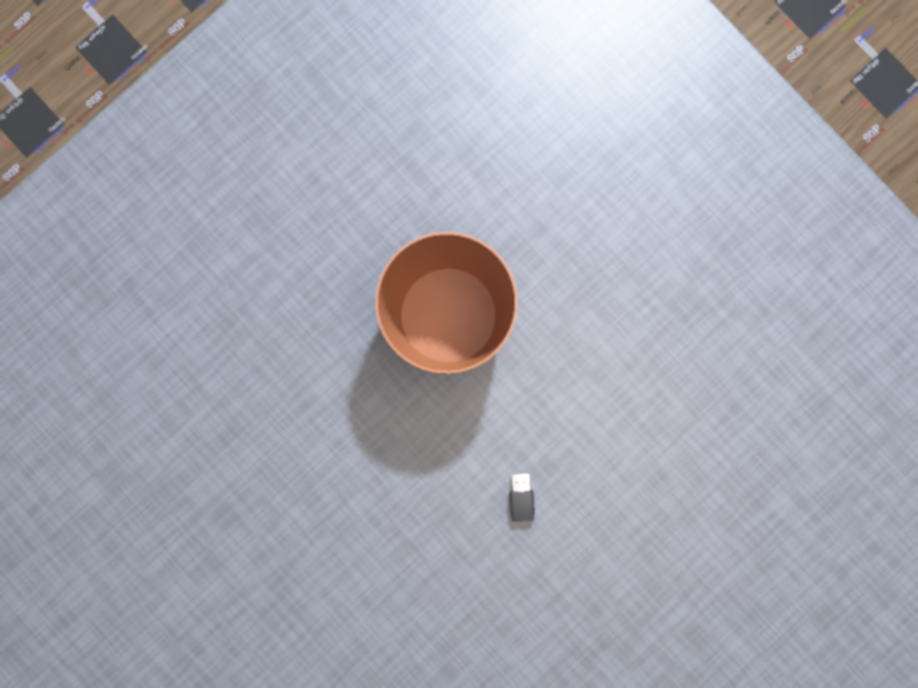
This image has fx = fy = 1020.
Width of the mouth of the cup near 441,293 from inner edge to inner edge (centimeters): 9
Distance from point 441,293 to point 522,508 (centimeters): 17
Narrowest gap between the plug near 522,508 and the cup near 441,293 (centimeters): 9
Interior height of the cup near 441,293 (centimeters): 9
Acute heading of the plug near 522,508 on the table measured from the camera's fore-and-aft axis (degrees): 1
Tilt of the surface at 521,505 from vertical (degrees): 90
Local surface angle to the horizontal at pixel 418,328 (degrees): 0
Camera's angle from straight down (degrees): 4
